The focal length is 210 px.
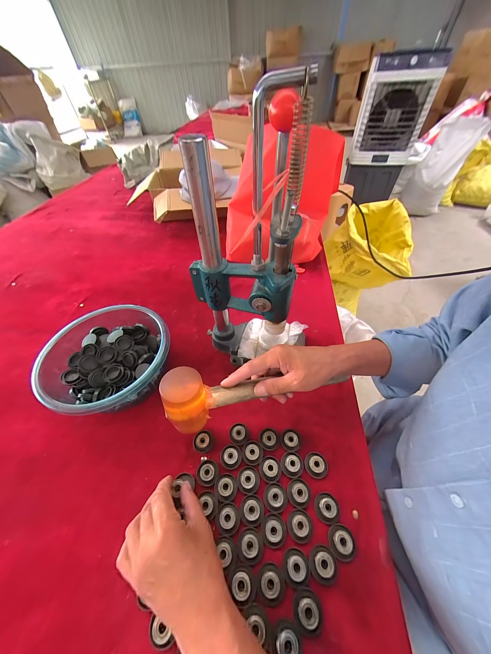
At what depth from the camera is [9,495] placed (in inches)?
12.48

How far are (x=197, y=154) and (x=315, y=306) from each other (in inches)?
16.60

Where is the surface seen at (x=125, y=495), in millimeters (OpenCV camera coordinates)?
(-176, 247, 315)

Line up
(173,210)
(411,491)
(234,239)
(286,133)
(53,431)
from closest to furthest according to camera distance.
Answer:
(286,133), (411,491), (53,431), (234,239), (173,210)

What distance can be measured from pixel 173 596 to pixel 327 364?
0.922ft

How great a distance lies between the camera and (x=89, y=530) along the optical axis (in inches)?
11.49

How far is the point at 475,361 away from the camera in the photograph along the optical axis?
23.2cm

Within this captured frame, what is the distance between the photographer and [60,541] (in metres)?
0.286

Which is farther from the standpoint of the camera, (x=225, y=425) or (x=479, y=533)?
(x=225, y=425)

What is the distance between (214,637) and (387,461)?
1.083 feet

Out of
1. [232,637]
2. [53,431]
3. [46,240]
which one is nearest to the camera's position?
[232,637]

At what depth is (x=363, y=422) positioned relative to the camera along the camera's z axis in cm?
48.3

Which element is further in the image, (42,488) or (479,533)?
(42,488)

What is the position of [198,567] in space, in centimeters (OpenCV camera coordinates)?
(-4.6, 23.6, 21.0)

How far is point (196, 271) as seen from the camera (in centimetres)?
33.7

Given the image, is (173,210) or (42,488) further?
(173,210)

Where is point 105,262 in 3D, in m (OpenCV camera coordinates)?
(-0.464, -0.213, 0.709)

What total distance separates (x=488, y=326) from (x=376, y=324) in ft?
4.834

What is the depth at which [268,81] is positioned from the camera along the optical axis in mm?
169

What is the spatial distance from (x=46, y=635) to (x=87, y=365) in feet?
1.037

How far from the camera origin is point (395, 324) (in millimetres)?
1519

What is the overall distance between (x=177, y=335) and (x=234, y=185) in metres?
0.649

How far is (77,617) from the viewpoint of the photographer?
9.73 inches
